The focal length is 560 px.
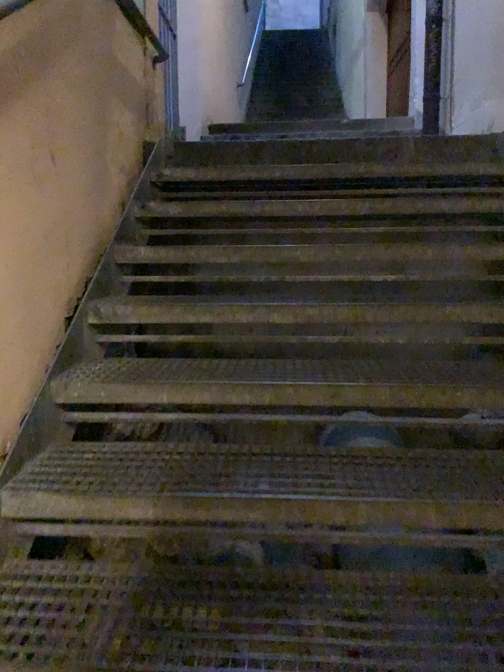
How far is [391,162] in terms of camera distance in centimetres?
264

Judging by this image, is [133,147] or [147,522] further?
[133,147]

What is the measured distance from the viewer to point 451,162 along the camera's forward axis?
252 centimetres

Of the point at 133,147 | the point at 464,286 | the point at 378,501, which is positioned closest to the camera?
the point at 378,501

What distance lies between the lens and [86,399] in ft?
4.77

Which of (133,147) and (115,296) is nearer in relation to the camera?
(115,296)

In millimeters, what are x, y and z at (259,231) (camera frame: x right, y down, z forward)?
(34, -375, 2139)

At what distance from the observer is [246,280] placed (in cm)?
194

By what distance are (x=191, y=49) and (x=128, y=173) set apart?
2.61m

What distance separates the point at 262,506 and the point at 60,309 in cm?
89

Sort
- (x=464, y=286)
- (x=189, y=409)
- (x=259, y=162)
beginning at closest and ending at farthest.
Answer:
1. (x=189, y=409)
2. (x=464, y=286)
3. (x=259, y=162)

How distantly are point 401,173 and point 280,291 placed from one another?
987mm

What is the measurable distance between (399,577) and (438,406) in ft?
1.52

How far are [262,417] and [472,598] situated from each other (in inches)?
24.3

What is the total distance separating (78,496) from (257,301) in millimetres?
835

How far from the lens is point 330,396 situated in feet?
4.73

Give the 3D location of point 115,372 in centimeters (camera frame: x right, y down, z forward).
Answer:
(-37, 12, 154)

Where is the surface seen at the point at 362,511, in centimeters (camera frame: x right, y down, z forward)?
(23, 37, 114)

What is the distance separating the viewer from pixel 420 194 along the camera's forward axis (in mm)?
2277

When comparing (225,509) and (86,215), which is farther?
(86,215)

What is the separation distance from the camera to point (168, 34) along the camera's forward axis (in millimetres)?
4227

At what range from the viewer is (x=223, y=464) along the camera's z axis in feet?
4.52

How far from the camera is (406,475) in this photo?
1.30m
